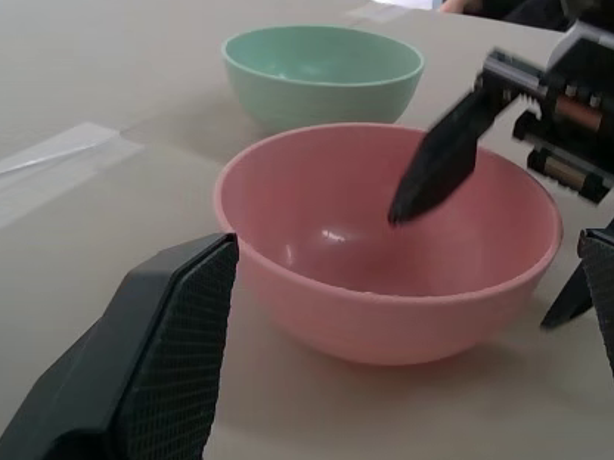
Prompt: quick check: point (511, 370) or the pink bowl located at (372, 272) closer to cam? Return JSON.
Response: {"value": "point (511, 370)"}

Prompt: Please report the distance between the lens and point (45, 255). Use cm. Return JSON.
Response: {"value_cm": 30}

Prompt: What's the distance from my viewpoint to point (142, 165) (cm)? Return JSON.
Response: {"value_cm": 38}

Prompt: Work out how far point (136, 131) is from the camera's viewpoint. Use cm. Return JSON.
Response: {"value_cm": 42}

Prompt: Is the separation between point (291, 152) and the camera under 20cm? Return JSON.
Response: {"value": false}

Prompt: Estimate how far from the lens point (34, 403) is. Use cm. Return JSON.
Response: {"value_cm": 6}

